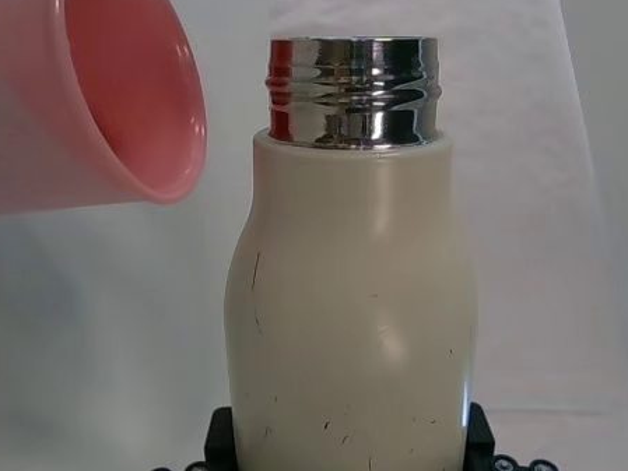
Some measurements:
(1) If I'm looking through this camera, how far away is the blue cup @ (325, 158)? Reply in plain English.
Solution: This image doesn't seem to have a blue cup in it.
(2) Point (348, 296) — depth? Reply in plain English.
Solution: Somewhere near 4.7in.
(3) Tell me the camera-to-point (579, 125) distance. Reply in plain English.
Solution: 22.3in, roughly.
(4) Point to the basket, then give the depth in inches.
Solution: I'd need a view that shows the basket, and this one doesn't.
